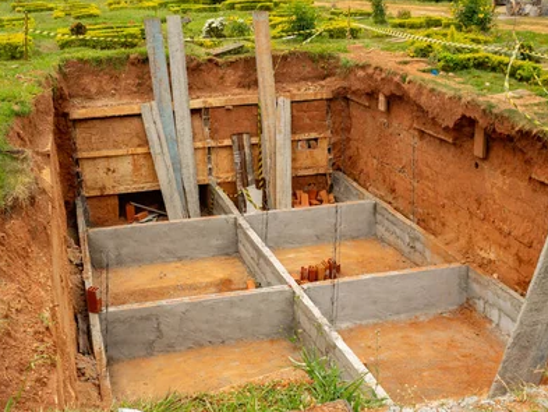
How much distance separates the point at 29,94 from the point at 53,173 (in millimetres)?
1630

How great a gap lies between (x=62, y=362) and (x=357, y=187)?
8.47 metres

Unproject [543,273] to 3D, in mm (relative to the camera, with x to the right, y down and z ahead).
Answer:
(2216, 553, 5077)

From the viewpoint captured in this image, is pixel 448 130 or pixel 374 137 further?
pixel 374 137

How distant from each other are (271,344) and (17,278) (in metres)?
4.06

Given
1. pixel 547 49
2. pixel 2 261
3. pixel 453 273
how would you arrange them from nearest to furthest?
pixel 2 261
pixel 453 273
pixel 547 49

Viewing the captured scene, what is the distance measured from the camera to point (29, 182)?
6.86m

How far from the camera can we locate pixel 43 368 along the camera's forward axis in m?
4.60

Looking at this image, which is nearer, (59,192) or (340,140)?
(59,192)

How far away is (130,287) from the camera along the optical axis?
10.3 meters

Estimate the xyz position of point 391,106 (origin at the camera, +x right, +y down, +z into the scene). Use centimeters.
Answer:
(223, -188, 1185)

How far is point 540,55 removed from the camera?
11.0m

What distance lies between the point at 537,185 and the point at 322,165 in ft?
20.5

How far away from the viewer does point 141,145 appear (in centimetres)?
1304

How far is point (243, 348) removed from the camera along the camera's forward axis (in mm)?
8519

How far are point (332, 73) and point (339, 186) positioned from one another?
8.22ft

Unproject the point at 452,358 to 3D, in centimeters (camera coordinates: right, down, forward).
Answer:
(241, 205, 824)

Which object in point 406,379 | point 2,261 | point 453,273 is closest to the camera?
point 2,261

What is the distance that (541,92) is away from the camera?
9291 mm

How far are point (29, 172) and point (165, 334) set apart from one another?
9.29ft

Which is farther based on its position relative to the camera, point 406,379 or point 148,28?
point 148,28

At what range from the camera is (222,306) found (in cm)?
842

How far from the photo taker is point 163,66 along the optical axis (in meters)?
12.8
